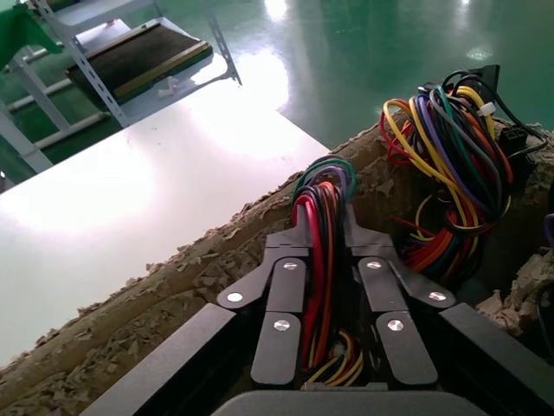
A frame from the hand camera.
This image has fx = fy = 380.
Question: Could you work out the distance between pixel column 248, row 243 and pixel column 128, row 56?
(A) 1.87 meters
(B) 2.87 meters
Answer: (A)

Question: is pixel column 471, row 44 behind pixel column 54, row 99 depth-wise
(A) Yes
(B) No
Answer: (B)

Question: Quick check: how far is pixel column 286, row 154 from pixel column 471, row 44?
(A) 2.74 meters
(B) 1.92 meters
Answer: (B)

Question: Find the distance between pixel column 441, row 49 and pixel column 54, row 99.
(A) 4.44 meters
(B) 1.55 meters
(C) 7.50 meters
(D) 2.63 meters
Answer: (D)

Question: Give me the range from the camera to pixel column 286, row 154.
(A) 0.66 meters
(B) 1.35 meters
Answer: (A)

